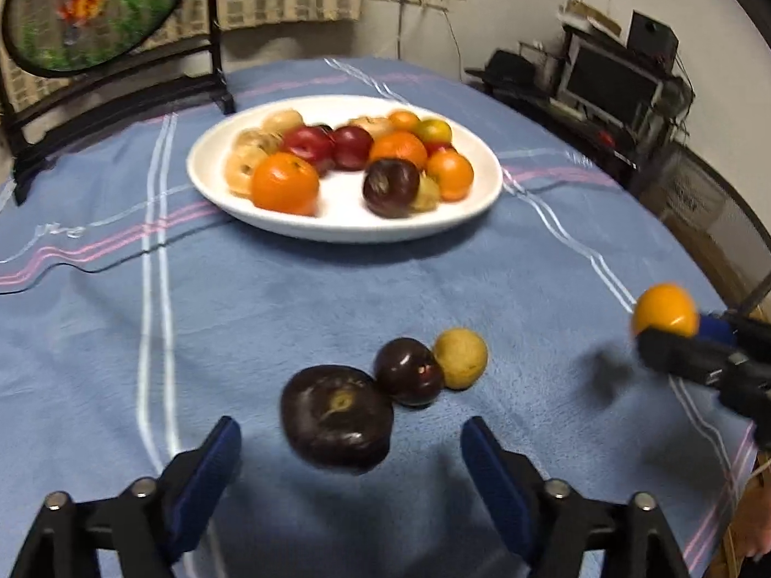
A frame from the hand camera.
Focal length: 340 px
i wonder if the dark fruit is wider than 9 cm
no
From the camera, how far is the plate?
I'd say 20.3 cm.
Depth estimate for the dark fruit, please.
Maybe 12.5 cm.
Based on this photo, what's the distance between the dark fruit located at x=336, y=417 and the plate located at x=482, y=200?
About 17.1 cm, straight-line.
